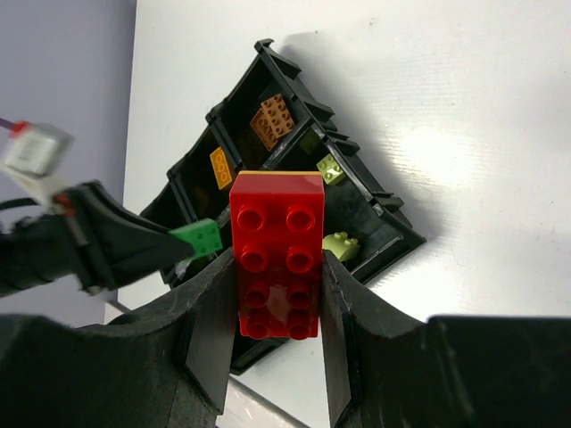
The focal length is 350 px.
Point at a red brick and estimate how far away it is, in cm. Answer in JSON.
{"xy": [277, 223], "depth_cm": 12.5}
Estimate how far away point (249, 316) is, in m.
0.141
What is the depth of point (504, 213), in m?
0.344
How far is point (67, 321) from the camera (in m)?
0.798
